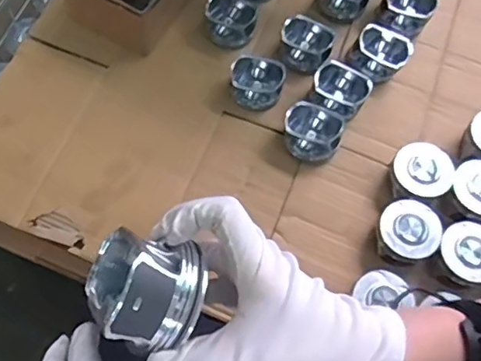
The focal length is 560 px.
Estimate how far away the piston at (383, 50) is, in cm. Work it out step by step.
Edges: (406, 37), (374, 83)
Real size: about 8.3 cm
Size in the image = sqrt((406 - 374)^2 + (83 - 37)^2) = 56 px
Distance = focal length * real size / size in the image = 560 * 8.3 / 56 = 83.0 cm
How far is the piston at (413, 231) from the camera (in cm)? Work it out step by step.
Edges: (375, 231), (443, 231)
Real size: about 8.7 cm
Size in the image = 443 - 375 = 68 px
Distance = focal length * real size / size in the image = 560 * 8.7 / 68 = 71.6 cm
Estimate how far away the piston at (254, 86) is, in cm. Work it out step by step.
Edges: (229, 77), (286, 77)
Real size: about 8.1 cm
Size in the image = 286 - 229 = 57 px
Distance = focal length * real size / size in the image = 560 * 8.1 / 57 = 79.6 cm
